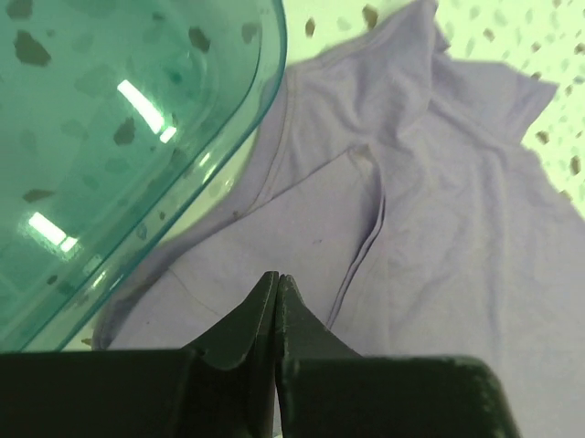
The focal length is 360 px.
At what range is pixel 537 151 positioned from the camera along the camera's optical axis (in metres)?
0.381

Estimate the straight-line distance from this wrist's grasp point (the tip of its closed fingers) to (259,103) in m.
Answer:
0.102

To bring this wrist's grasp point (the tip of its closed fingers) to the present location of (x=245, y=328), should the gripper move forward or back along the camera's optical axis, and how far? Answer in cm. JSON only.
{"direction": "back", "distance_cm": 6.0}

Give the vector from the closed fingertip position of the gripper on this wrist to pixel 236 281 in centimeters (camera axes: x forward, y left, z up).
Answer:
(12.7, 4.0, -2.2)

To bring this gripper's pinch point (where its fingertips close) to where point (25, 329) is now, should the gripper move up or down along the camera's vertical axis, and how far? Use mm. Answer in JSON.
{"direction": "down", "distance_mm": 47}

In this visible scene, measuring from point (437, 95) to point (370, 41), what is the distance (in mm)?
85

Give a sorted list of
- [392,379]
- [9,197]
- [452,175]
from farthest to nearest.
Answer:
[452,175] → [9,197] → [392,379]

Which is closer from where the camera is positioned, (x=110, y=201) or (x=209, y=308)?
(x=110, y=201)

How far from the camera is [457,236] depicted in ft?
1.148

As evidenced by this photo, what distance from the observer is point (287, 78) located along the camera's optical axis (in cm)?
27.8

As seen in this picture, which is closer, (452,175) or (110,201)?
(110,201)

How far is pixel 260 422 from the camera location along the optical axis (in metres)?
0.070

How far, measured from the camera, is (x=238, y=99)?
271 millimetres

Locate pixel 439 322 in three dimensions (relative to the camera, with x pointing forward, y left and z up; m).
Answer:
(0.349, -0.139, -0.099)

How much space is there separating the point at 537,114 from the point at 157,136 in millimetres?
380

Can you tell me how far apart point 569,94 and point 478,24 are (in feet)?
0.472

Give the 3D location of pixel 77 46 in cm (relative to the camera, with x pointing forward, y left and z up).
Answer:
(23.3, 14.6, 11.6)

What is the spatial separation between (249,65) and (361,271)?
0.194 meters

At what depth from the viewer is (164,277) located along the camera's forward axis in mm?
259

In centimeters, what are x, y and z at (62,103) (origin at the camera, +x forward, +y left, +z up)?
(23.2, 15.5, 7.8)

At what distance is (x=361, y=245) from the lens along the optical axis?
315 mm

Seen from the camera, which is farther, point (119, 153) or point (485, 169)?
point (485, 169)

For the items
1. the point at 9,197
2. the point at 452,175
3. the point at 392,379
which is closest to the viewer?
the point at 392,379

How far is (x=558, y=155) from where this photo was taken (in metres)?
0.393

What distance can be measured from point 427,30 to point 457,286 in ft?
0.773

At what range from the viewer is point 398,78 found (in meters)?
0.289

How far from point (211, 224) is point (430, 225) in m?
0.202
